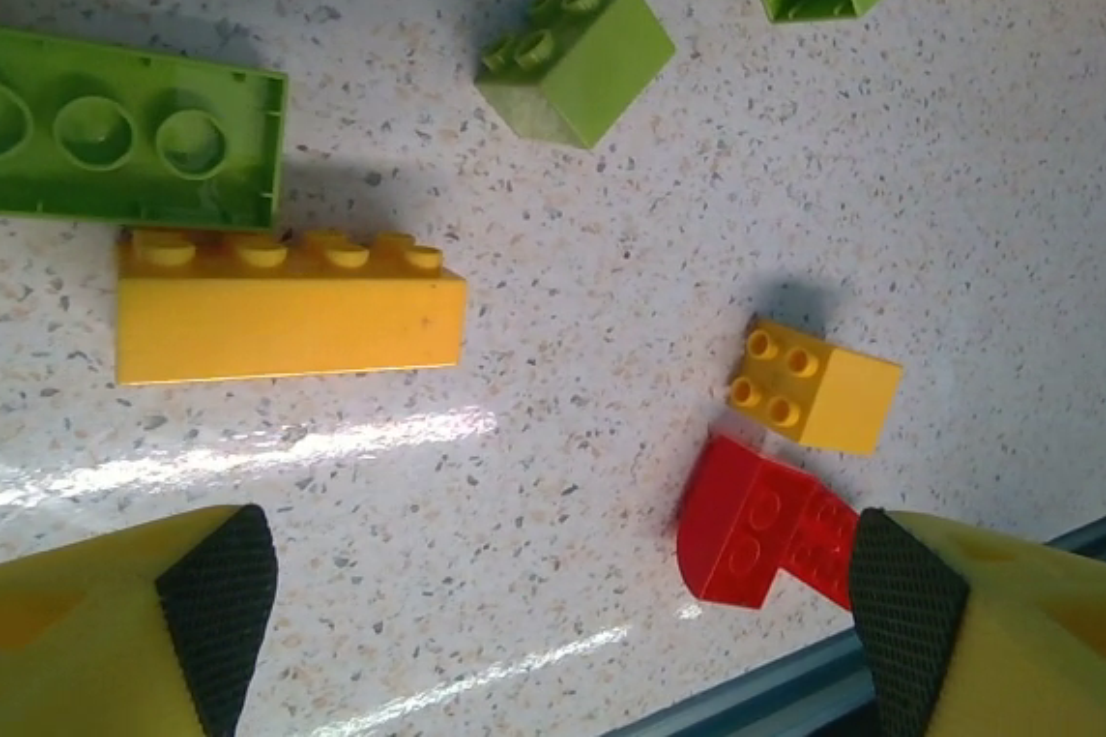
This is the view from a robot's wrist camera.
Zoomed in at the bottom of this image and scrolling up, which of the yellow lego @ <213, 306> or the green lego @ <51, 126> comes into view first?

The yellow lego.

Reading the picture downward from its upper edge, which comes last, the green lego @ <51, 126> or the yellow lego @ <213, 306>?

The yellow lego.

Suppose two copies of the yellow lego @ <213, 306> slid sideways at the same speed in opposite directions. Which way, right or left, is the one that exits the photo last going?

Right.

